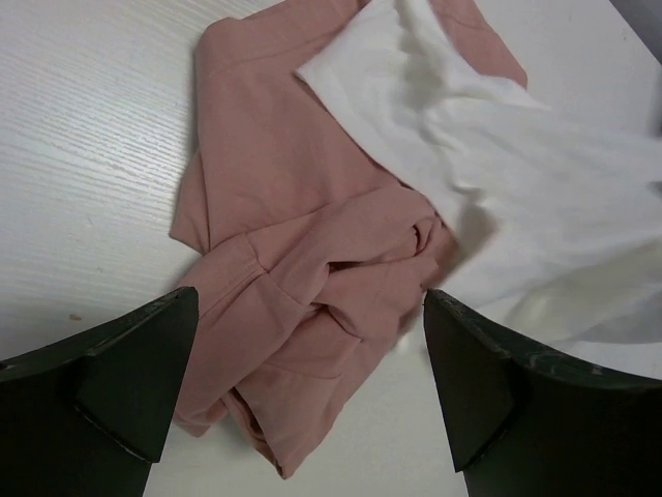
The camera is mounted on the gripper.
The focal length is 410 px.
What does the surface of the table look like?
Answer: It is pale, with a fine, streaky grain.
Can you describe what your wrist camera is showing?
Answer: Two dark gripper fingers are in front of a crumpled dusty-pink garment on a pale surface, with a partly blurred white cloth lying over its upper right.
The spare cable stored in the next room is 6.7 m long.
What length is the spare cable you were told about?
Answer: 6.7 m
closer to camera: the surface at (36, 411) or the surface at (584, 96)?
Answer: The surface at (36, 411)
